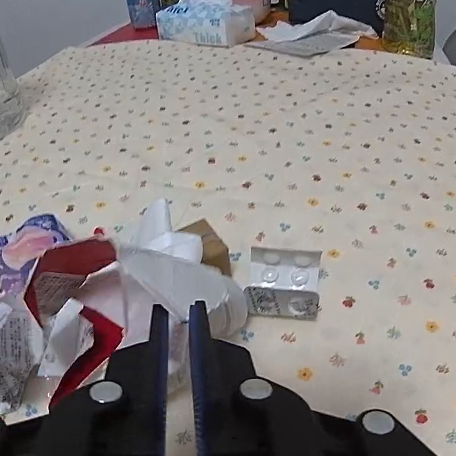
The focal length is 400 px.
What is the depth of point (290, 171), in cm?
31.3
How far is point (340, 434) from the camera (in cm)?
6.8
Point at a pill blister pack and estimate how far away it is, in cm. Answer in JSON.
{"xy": [283, 277], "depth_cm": 21.1}
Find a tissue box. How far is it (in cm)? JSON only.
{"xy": [204, 21], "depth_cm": 55.3}
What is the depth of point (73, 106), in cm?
47.9
